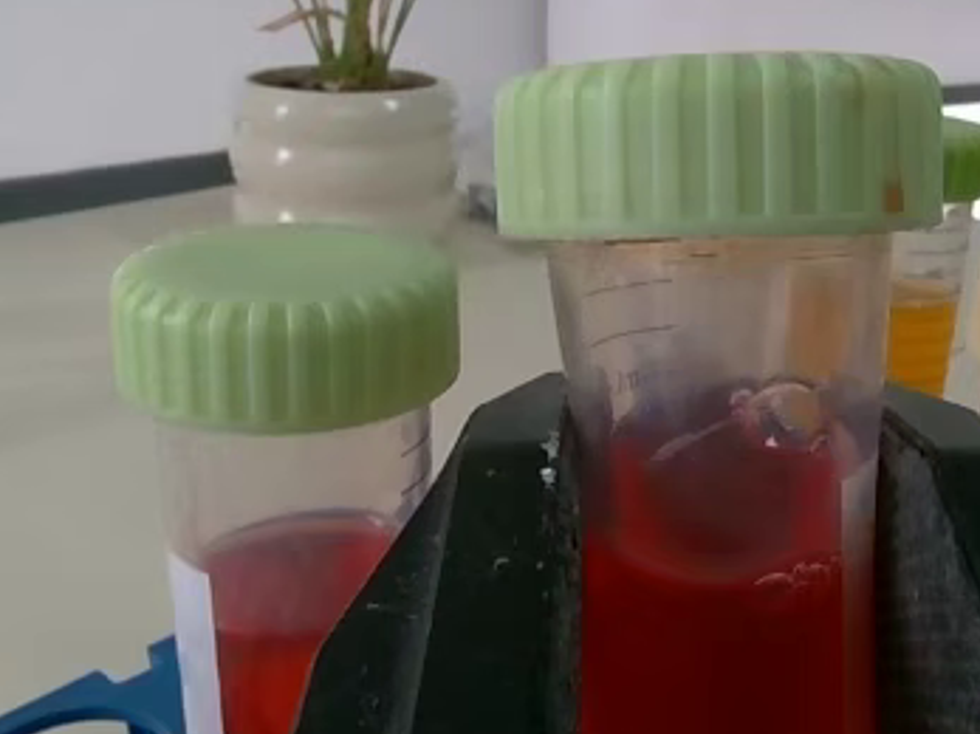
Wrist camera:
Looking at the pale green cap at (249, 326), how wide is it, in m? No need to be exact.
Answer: 0.03m
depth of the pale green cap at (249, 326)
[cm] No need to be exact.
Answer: 10cm
